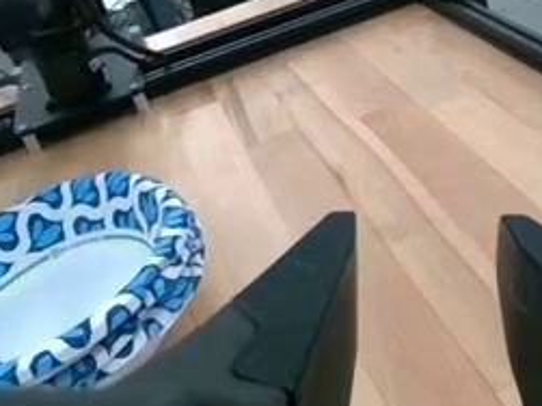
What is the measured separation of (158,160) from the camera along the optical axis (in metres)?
0.609

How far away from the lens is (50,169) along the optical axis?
655 mm

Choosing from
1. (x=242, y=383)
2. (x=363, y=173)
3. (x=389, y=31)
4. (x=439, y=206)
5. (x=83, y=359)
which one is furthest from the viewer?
(x=389, y=31)

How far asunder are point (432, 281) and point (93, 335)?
178 mm

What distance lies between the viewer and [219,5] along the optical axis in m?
2.483

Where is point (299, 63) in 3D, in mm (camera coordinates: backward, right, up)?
(-691, 30, 140)

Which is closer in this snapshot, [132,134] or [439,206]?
[439,206]

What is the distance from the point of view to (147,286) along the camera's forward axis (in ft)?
1.188

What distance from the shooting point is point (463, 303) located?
36.7 cm

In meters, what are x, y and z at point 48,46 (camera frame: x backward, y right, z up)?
(-0.677, -0.205, 0.149)

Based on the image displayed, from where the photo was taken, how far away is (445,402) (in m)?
0.323

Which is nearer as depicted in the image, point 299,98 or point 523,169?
point 523,169

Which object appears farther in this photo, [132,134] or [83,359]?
[132,134]

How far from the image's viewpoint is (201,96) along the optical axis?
694mm

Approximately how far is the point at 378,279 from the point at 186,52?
440 mm

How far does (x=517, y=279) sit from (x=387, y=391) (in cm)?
25.3

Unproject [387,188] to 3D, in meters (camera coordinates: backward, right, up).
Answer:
(-0.474, 0.081, 0.010)

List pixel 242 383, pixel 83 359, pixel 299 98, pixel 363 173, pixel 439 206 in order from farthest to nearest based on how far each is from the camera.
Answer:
pixel 299 98 → pixel 363 173 → pixel 439 206 → pixel 83 359 → pixel 242 383

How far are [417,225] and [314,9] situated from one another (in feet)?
1.357

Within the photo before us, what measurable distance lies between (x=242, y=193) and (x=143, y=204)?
0.087m

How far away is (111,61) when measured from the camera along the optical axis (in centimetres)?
75.4

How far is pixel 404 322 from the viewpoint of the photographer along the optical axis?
370mm

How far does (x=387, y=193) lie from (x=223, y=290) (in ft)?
0.412
